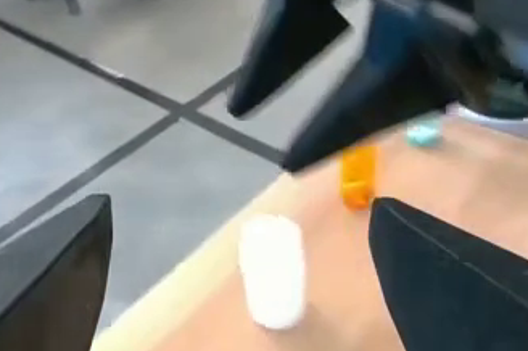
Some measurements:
Q: Turned a quarter turn clockwise, would the orange bottle at pixel (358, 174) sit above the white bottle at pixel (274, 271) in the picture?
A: no
Q: If arms enter from the left and right edges of the photo and the nearer arm always does the grasp, should the right arm take the orange bottle at pixel (358, 174)?
A: yes
